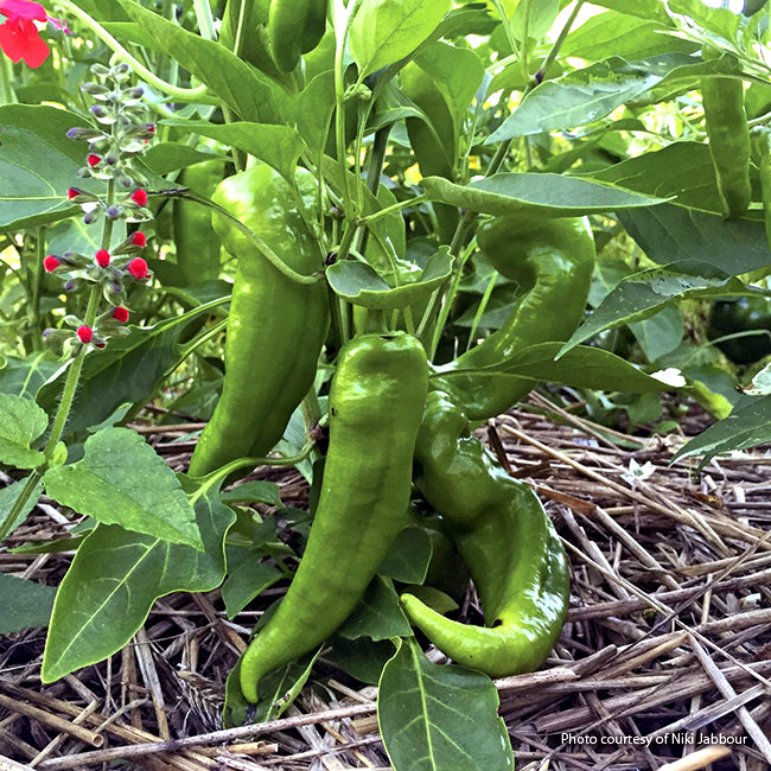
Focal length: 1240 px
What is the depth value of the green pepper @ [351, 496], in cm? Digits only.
58.9
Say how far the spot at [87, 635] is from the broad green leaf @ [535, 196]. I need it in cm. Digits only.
27.9
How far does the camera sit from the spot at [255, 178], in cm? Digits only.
61.3
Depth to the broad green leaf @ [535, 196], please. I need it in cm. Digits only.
53.4
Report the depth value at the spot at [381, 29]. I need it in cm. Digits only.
54.8
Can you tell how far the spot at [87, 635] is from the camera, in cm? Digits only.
55.6
